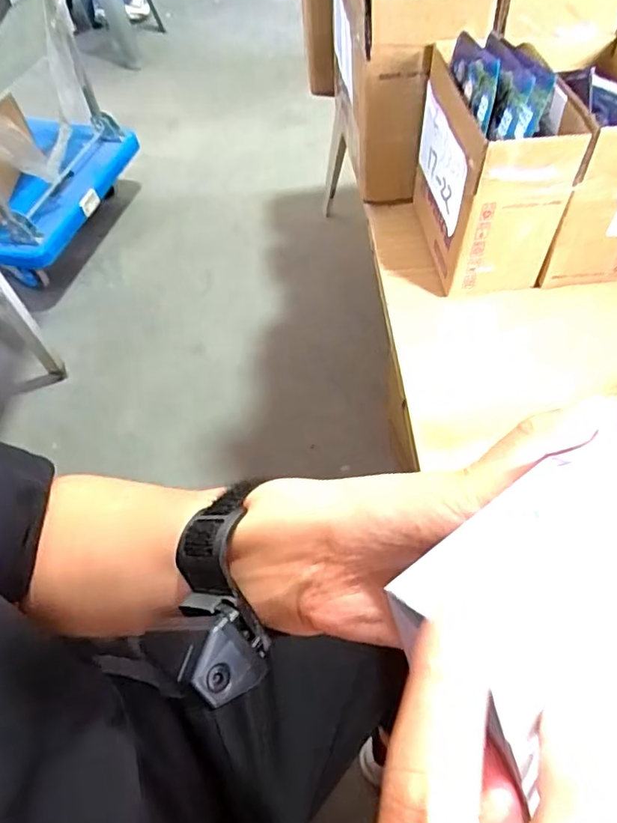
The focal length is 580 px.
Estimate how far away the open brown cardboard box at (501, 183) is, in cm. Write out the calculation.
Endpoints: (451, 43), (451, 297)
Physical span ≈ 22.0 cm
Span in the image = 297 − 43 = 254 px
Depth = focal length × physical span / span in the image = 580 × 22.0 / 254 = 50.2 cm
